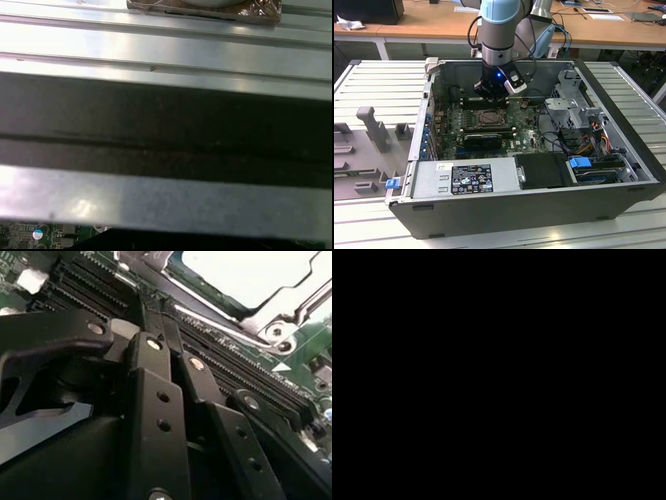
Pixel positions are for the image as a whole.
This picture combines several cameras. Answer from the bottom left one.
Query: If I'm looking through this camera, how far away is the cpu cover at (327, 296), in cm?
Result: approx. 15.6 centimetres
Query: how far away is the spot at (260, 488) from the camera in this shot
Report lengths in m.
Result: approx. 0.081 metres
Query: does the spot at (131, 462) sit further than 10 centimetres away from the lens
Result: no
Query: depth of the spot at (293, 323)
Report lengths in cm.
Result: approx. 16.3 centimetres
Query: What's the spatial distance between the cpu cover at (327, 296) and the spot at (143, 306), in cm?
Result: approx. 7.2 centimetres
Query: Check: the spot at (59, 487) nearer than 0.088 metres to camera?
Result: yes
